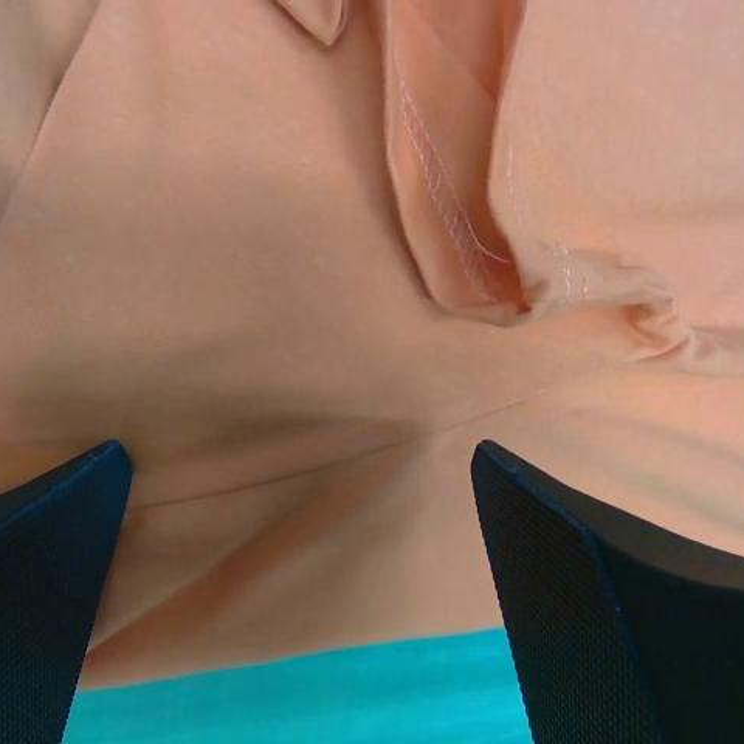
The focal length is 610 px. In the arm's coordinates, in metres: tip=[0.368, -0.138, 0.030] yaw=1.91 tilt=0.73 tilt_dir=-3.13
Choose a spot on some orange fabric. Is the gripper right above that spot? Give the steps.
Orange fabric: at (303, 248)
Where the gripper would land: (286, 444)
Gap right in the picture ~ 0.005 m
Gap up in the picture ~ 0.049 m
Picture right, in the arm's axes = (cos(yaw), sin(yaw)) = (cos(1.91), sin(1.91)) = (-0.333, 0.943)
Picture up, in the arm's axes = (-sin(yaw), cos(yaw)) = (-0.943, -0.333)
Move = gap right * picture right + gap up * picture up = 0.005 * (-0.333, 0.943) + 0.049 * (-0.943, -0.333) = (-0.048, -0.012) m
Goal = tip + move = (0.368, -0.138) + (-0.048, -0.012) = (0.320, -0.150) m
Length of the move = sqrt((-0.048)**2 + (-0.012)**2) = 0.049 m
Lined up (within 0.02 m)? 0.049 >= 0.02, so no
